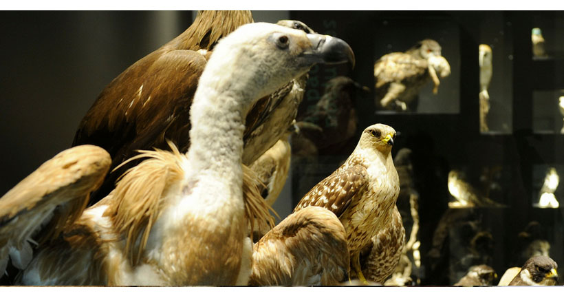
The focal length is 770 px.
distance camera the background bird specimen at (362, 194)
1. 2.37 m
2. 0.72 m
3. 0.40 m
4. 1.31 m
1. 2.37 m
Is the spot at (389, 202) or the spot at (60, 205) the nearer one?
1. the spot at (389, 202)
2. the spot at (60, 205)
2. the spot at (60, 205)
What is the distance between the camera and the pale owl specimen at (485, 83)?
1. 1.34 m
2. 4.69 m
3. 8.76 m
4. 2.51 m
4. 2.51 m
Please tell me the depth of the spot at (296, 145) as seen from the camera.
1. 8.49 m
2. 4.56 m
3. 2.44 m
3. 2.44 m
